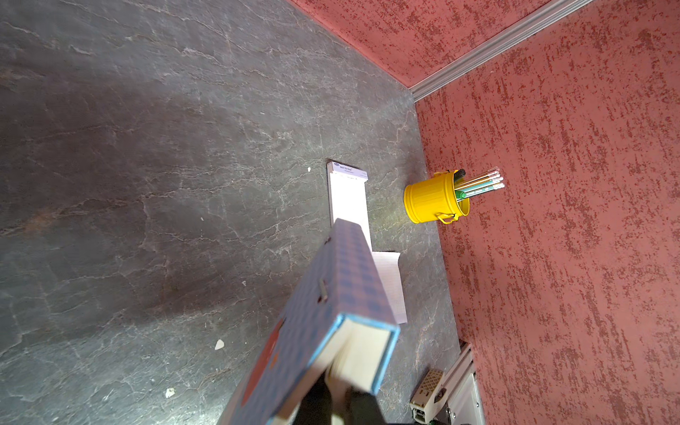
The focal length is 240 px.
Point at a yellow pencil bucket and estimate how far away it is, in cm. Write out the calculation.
Position in the image: (430, 202)
Endpoints: (407, 213), (454, 193)
Size in the image = √((454 − 407)² + (213 − 193)²) = 51 px
Physical size ≈ 11.1 cm
Depth = focal length × physical size / size in the image = 240 × 11.1 / 51 = 52.2 cm
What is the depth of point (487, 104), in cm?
65.4
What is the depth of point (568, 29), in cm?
54.2
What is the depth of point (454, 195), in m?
0.489
